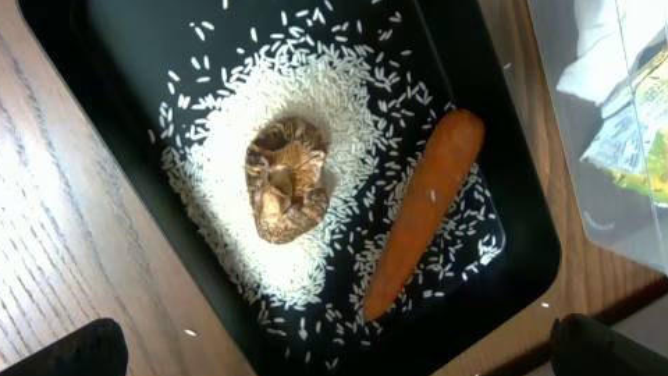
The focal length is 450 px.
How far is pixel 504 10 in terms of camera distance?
274mm

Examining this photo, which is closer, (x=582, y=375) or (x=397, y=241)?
(x=582, y=375)

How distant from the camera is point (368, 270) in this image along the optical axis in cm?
27.8

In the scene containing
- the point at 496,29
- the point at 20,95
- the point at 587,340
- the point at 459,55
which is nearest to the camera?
the point at 587,340

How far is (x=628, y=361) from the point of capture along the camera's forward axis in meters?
0.073

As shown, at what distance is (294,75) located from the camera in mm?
241

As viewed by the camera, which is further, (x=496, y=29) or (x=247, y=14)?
(x=496, y=29)

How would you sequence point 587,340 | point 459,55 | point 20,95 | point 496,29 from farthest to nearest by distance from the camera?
1. point 496,29
2. point 459,55
3. point 20,95
4. point 587,340

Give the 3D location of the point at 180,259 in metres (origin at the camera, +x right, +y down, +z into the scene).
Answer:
(-0.077, 0.036, 0.228)

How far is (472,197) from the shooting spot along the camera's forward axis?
0.957ft

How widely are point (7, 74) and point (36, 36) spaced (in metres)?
0.042

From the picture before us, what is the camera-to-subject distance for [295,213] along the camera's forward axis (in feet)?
0.761

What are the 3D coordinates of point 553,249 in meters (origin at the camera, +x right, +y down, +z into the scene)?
(0.134, 0.038, 0.274)

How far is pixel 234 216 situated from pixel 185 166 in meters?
0.037

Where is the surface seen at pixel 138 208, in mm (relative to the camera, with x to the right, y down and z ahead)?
(-100, 10, 233)

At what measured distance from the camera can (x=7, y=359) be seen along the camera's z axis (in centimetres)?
23.1

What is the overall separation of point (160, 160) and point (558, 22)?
0.243 m

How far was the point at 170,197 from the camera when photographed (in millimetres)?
233

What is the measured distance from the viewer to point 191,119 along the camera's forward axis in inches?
9.03

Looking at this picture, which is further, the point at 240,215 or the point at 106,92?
the point at 240,215

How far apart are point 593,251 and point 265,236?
25.4 centimetres

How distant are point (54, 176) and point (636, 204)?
0.326 m

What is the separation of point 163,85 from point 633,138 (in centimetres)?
25.8
